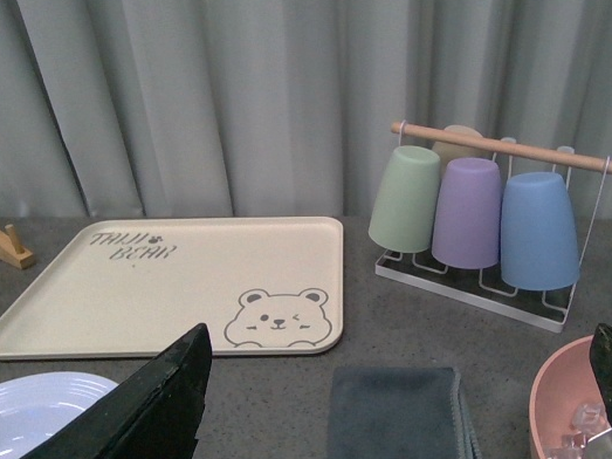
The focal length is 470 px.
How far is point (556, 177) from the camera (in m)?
0.46
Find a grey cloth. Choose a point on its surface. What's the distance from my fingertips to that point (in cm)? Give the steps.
Where the fingertips would meet: at (389, 336), depth: about 10.0 cm
Grey cloth: at (401, 434), depth: about 38.7 cm
Forward = object depth - fingertip depth = 38.7 - 10.0 = 28.7 cm
Right of the fingertips: about 3.3 cm
Down from the fingertips: about 14.7 cm
Distance = sqrt(forward^2 + right^2 + down^2) = sqrt(28.7^2 + 3.3^2 + 14.7^2) = 32.4 cm
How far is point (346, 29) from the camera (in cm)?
62.0
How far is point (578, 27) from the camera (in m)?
0.60
